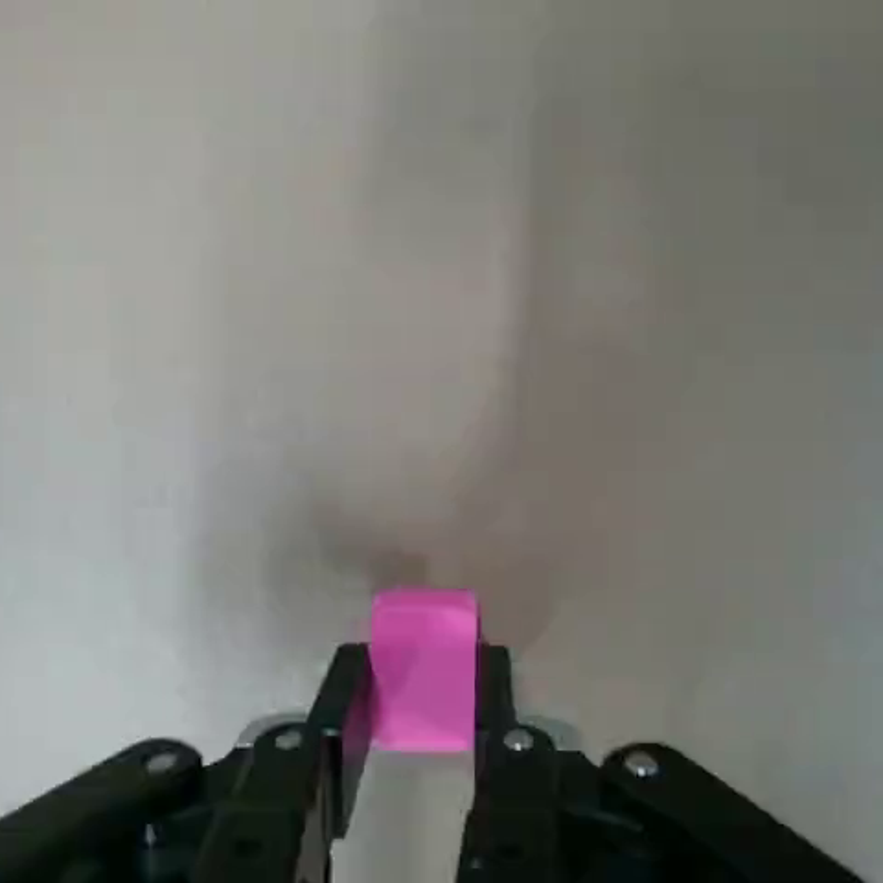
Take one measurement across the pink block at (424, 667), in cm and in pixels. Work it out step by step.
Real size ~ 3.5 cm
Endpoints: (424, 589), (424, 751)
Apparent size = 751 - 589 = 162 px
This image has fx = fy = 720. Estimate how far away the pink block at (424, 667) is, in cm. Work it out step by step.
Distance = focal length * real size / apparent size = 720 * 3.5 / 162 = 15.6 cm
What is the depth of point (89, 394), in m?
0.17
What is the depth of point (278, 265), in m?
0.16
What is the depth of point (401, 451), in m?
0.17
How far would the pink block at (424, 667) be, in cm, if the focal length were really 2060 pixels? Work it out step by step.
Distance = focal length * real size / apparent size = 2060 * 3.5 / 162 = 44.5 cm
